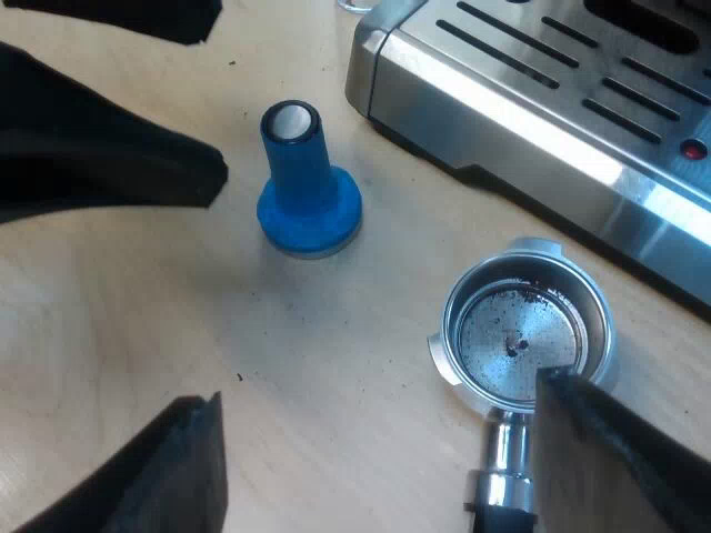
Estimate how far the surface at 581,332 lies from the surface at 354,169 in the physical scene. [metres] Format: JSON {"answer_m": 0.154}
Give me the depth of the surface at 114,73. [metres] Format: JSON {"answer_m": 0.393}
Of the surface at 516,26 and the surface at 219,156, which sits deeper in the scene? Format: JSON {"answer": "surface at 516,26"}
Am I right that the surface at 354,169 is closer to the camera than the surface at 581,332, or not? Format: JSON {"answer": false}
